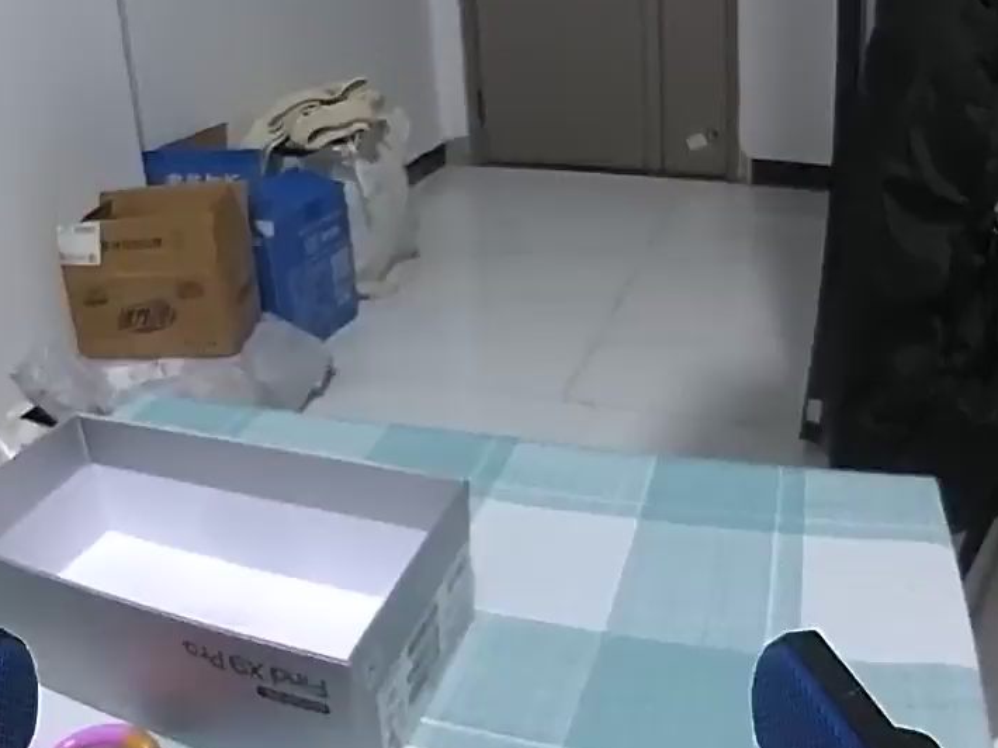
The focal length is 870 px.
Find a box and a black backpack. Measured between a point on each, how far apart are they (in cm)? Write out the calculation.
Box: at (160, 280), depth: about 121.4 cm
Black backpack: at (973, 166), depth: about 39.0 cm
Difference across the image: about 66.0 cm
Depth difference = 121.4 - 39.0 = 82.4 cm
Total distance = sqrt(difference across the image^2 + depth difference^2) = sqrt(66.0^2 + 82.4^2) = 105.6 cm
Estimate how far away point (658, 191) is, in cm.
232.6
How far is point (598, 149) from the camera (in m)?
2.53
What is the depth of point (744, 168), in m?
2.35
